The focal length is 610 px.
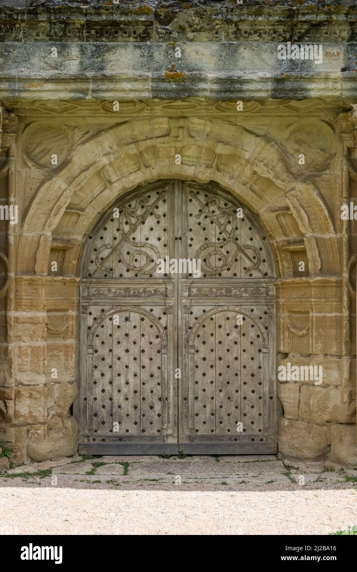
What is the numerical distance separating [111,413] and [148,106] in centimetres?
311

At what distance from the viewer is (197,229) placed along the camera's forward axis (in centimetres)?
645

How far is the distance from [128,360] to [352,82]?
343 centimetres

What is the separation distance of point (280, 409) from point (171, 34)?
379 cm

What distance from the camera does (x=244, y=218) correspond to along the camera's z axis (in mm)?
6473

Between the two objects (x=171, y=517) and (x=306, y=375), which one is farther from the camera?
(x=306, y=375)

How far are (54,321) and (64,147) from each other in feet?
5.63

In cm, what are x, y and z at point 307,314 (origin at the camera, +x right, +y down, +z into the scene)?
(128, 28, 604)

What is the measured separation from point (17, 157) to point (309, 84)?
2790 millimetres

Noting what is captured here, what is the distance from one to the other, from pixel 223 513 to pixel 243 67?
12.0ft

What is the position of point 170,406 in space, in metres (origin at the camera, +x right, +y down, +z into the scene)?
(-0.08, 1.26, 6.35)

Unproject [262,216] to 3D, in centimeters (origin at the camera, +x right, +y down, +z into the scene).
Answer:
(85, -71, 618)

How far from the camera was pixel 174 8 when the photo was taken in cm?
525

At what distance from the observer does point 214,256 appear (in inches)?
253

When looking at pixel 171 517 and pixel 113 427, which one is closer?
pixel 171 517

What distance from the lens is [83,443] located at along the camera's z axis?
628 cm

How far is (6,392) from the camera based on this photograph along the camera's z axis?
18.7 feet

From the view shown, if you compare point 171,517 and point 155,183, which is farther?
point 155,183

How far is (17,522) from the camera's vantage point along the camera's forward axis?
13.7 ft

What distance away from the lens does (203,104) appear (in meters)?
5.51
